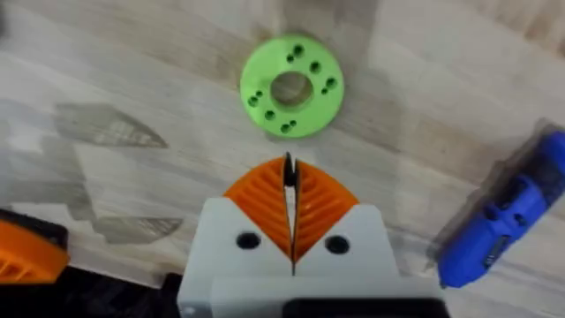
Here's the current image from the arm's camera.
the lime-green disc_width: 0.088 m.
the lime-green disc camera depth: 0.256 m.
